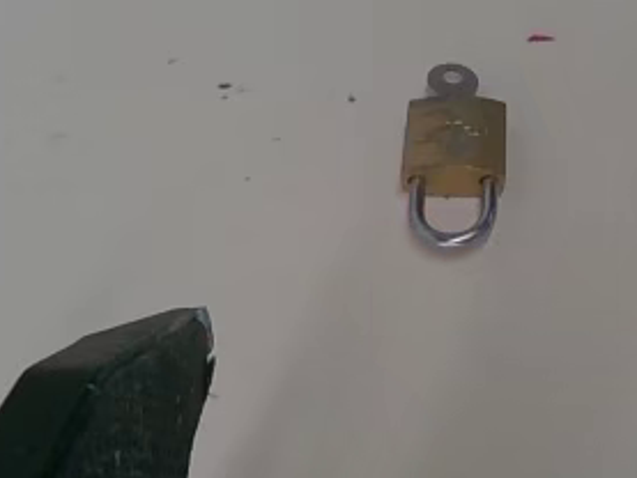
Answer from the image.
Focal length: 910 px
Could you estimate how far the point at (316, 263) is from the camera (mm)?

195 mm.

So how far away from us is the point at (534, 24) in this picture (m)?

0.228 m.

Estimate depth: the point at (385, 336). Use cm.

18.2 cm.

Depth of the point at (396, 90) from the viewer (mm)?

221 mm.

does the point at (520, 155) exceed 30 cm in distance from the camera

No.

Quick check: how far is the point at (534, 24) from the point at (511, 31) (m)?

0.006 m.

